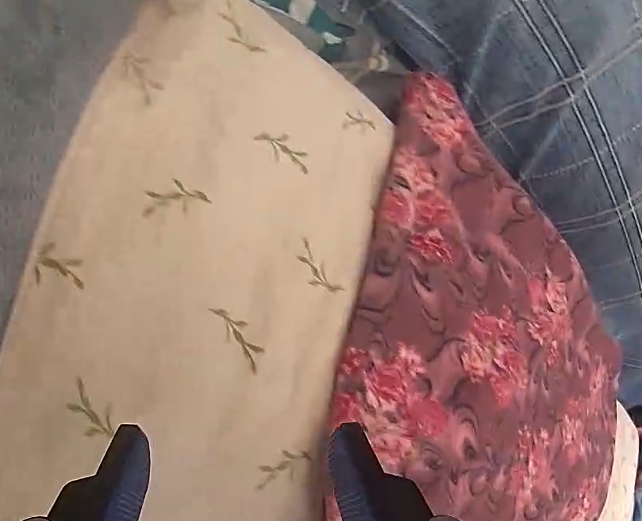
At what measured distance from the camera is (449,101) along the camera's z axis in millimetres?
282

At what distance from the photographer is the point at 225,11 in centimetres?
20.7

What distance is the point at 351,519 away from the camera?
93mm

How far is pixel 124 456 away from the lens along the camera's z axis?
0.091 metres

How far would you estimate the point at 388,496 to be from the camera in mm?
88

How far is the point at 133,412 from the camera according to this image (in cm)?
15.9

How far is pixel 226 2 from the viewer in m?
0.207

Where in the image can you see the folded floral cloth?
(470, 324)

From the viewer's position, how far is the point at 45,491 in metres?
0.129
